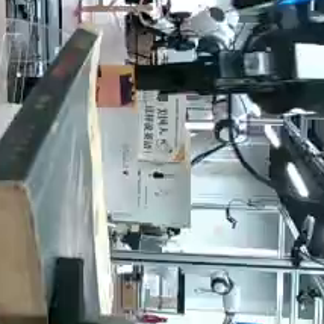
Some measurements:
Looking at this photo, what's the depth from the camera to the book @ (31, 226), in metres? 0.11 metres
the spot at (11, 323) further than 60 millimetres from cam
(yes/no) yes
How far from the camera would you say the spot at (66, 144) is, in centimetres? 16 centimetres
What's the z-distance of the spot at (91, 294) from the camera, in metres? 0.19 metres
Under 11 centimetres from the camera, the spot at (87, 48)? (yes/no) no
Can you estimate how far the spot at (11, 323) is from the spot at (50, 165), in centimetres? 4 centimetres
